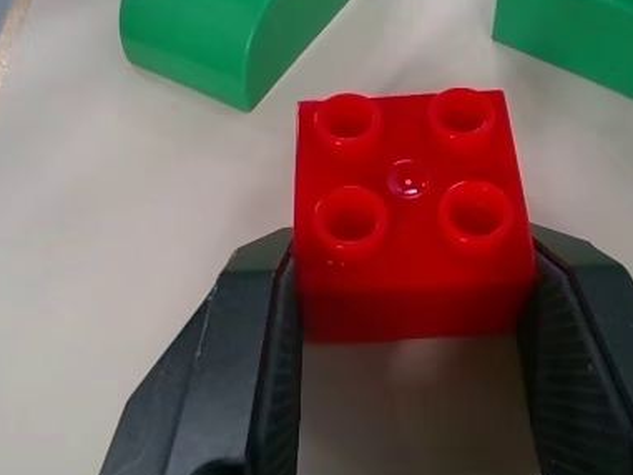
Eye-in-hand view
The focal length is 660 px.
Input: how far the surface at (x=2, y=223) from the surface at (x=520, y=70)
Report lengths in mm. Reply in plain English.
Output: 95 millimetres or so.
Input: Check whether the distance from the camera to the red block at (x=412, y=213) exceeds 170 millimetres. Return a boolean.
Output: False
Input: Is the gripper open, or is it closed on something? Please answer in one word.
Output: Closed
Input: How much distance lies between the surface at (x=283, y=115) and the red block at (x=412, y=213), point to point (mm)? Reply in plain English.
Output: It comes to 46 millimetres.
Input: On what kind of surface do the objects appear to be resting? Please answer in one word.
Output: Table
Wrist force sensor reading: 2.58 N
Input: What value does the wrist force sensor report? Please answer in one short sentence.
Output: The wrist force sensor reports 2.58 N.
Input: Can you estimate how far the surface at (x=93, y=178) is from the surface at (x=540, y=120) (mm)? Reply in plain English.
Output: ~79 millimetres
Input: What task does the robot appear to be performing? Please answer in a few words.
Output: Grasping a red toy block.
